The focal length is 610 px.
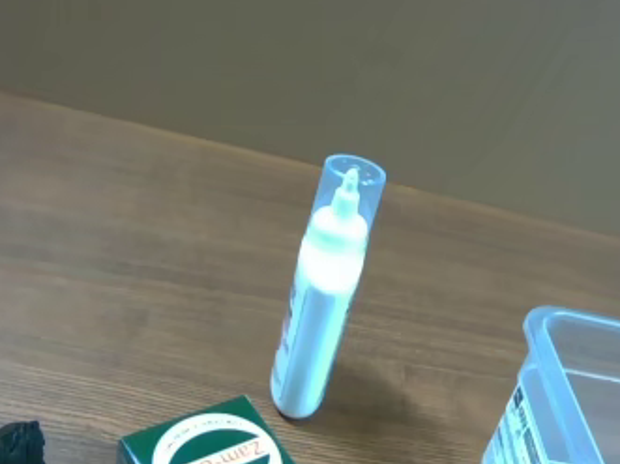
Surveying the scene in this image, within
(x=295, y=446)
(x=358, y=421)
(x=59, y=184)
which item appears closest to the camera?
(x=295, y=446)

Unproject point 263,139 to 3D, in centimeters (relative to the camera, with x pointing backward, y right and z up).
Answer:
(-61.2, -4.6, 9.2)

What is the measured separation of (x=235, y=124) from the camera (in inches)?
23.84

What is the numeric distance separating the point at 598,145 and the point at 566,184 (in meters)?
0.050

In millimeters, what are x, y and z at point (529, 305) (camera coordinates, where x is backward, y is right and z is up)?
(-484, 178, -60)

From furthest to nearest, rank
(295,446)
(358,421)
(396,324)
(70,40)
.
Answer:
(70,40) → (396,324) → (358,421) → (295,446)

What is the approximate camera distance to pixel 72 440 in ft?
0.950

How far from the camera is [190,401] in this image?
326mm

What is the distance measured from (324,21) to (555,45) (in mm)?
211

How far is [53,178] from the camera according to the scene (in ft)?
1.603

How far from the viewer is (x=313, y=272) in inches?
11.23

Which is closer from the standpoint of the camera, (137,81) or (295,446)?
(295,446)

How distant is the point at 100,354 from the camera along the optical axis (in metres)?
0.340

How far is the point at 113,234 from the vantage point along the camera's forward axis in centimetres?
44.1

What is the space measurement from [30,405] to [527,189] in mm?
500

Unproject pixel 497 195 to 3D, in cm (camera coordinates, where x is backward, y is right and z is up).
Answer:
(-62.6, 19.6, 3.8)

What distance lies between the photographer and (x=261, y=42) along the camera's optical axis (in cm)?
56.2

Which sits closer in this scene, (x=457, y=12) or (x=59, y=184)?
(x=59, y=184)

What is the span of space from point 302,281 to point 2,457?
209mm

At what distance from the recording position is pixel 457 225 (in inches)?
22.83

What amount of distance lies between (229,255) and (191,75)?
0.710 ft

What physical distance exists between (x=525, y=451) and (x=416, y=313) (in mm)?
180

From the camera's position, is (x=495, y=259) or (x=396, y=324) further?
(x=495, y=259)
